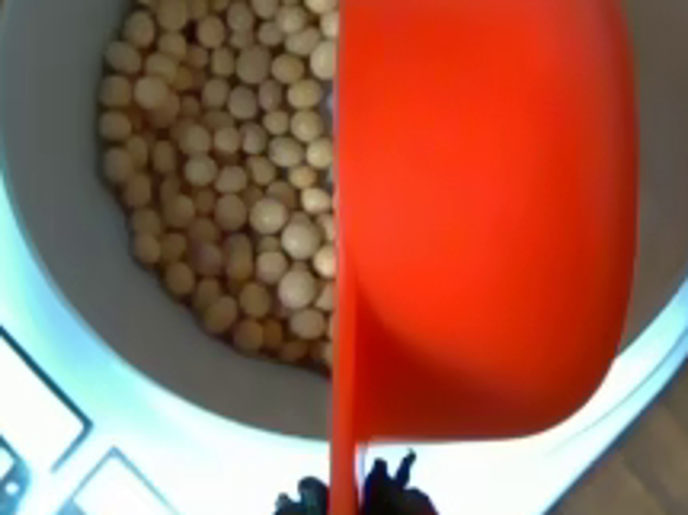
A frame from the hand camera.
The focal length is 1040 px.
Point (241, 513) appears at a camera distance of 0.219 m.
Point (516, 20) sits 0.099 m from the camera.
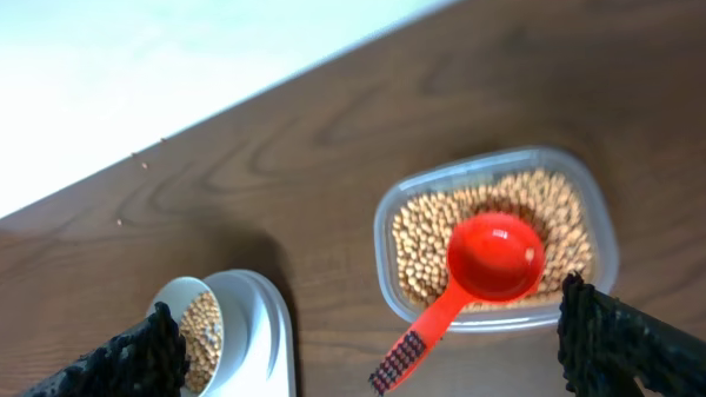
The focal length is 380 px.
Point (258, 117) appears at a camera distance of 0.517 m.
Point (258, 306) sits 0.389 m from the camera.
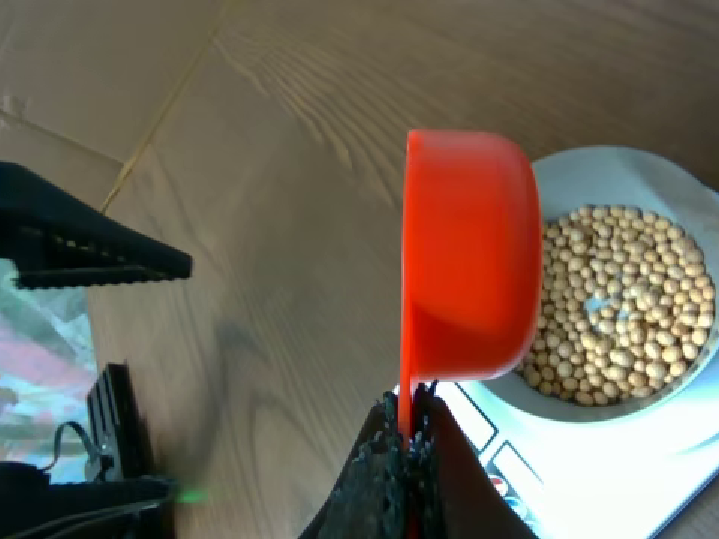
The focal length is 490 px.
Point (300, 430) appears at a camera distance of 0.396 m.
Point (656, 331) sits 0.197 m from the camera.
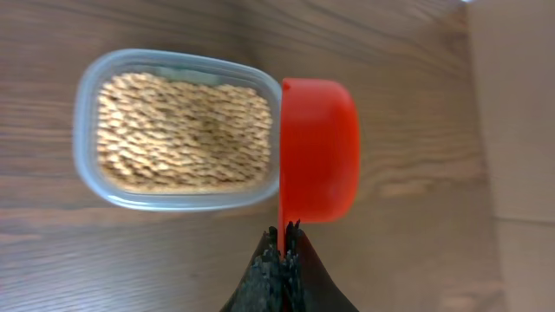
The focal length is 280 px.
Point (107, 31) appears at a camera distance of 0.261 m.
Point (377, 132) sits 0.408 m from the camera.
